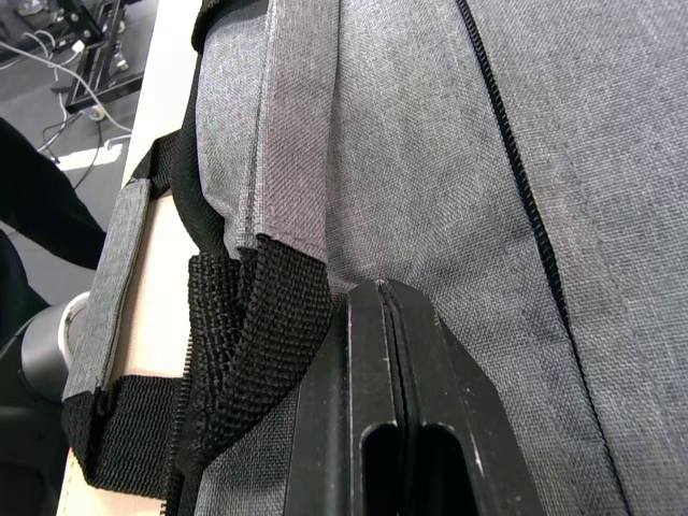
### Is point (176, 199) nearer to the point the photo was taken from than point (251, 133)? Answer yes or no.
no

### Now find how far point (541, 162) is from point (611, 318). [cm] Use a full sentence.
Going straight from point (611, 318) to point (541, 162) covers 3.3 cm.

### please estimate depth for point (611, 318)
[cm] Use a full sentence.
Seen from the camera, point (611, 318) lies at a depth of 7.3 cm.

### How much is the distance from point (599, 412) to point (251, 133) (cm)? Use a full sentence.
The actual distance between point (599, 412) and point (251, 133) is close to 9.3 cm.

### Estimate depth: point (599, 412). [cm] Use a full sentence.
Point (599, 412) has a depth from the camera of 7.0 cm.

